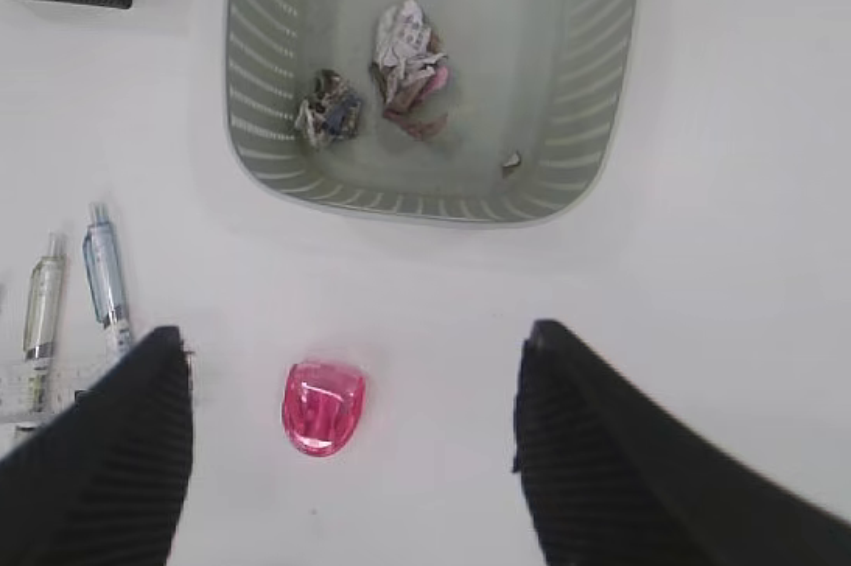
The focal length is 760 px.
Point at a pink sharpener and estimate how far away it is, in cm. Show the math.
Position in the image: (324, 392)
Opposite edges: (314, 456), (329, 364)
Span in pixels = √((329 - 314)² + (456 - 364)²) = 93 px
Physical span ≈ 4.2 cm
Depth = focal length × physical span / span in pixels = 760 × 4.2 / 93 = 34.3 cm
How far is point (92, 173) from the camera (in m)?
0.396
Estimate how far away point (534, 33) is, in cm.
37.7
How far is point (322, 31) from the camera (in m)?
0.386
